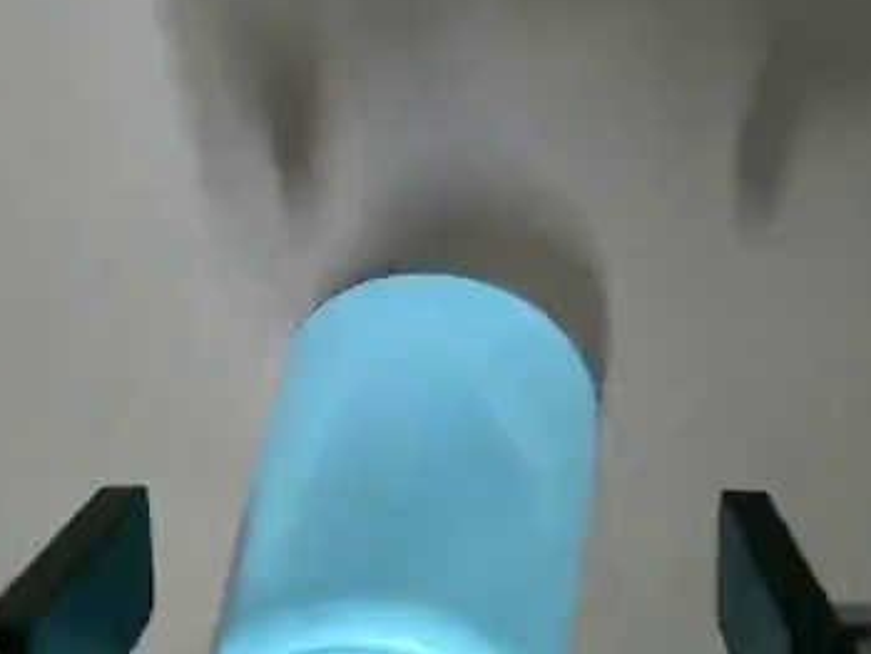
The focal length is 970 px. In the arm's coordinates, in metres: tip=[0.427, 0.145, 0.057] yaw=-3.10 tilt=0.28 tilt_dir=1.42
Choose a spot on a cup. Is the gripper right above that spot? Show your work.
Cup: pixel (414, 503)
Going straight down, the gripper lands at: (441, 505)
Offset right in the picture: about -0.004 m
Offset up in the picture: about 0.002 m
Picture right, in the arm's axes = (cos(yaw), sin(yaw)) = (cos(-3.10), sin(-3.10)) = (-0.999, -0.042)
Picture up, in the arm's axes = (-sin(yaw), cos(yaw)) = (0.042, -0.999)
Move = offset right * picture right + offset up * picture up = -0.004 * (-0.999, -0.042) + 0.002 * (0.042, -0.999) = (0.004, -0.002) m
New position = tip + move = (0.427, 0.145) + (0.004, -0.002) = (0.431, 0.143) m
Length of the move = sqrt(0.004^2 + (-0.002)^2) = 0.004 m
Lined up (within 0.02 m)? 0.004 < 0.02, so yes
